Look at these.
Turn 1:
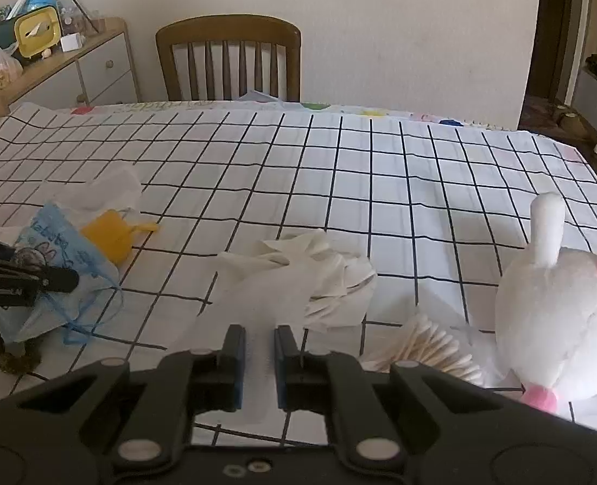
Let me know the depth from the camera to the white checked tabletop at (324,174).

The white checked tabletop at (324,174) sits about 409 mm away.

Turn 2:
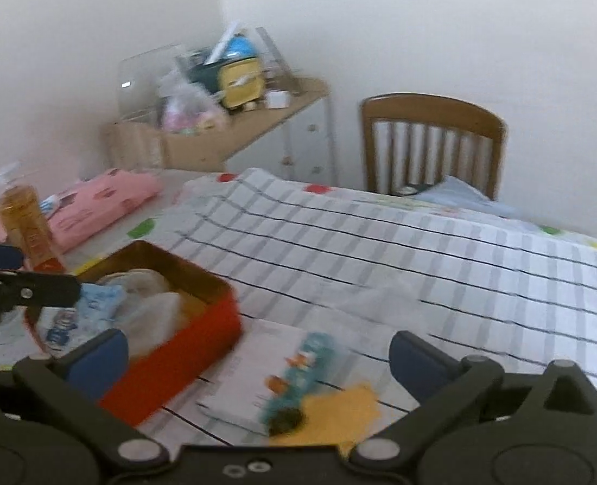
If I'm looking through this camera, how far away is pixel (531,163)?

I'd estimate 1062 mm.

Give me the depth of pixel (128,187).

707 mm, roughly.

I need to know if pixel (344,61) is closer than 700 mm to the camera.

no

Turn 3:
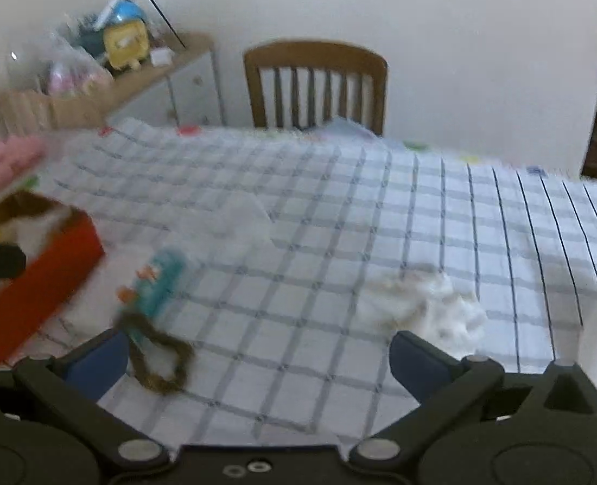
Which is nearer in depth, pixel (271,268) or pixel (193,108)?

Pixel (271,268) sits closer.

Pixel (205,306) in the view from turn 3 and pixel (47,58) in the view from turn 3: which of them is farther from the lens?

Pixel (47,58) in the view from turn 3 sits farther back.

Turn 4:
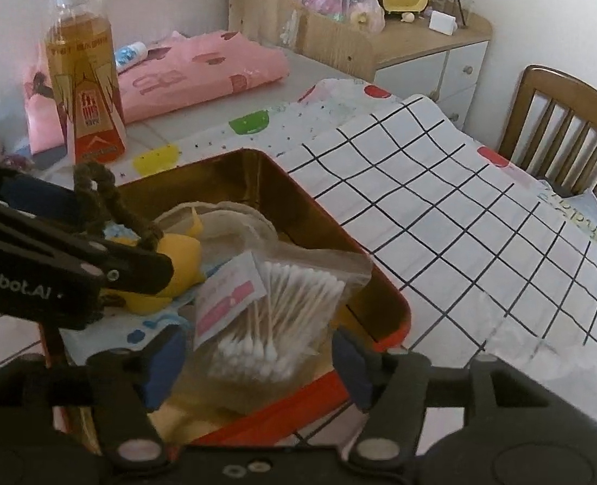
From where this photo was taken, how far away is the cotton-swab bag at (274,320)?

Around 196 mm.

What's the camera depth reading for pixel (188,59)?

The depth is 543 mm.

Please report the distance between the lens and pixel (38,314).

Close to 90 mm.

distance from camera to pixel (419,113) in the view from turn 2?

1064 mm, roughly.

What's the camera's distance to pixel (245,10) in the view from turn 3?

Estimated at 1091 mm.

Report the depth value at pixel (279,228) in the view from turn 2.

Roughly 583 mm from the viewpoint.

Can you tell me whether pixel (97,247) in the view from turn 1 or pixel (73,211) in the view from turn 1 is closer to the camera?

pixel (97,247) in the view from turn 1

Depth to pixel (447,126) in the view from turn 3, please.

About 1187 mm from the camera.

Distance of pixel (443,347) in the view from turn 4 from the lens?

I'd say 266 mm.

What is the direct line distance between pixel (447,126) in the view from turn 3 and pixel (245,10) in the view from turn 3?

The distance is about 726 mm.

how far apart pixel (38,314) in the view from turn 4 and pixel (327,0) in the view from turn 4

About 673 mm.

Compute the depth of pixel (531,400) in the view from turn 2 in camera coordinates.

Maybe 68 mm.

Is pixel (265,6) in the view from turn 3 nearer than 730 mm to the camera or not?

no

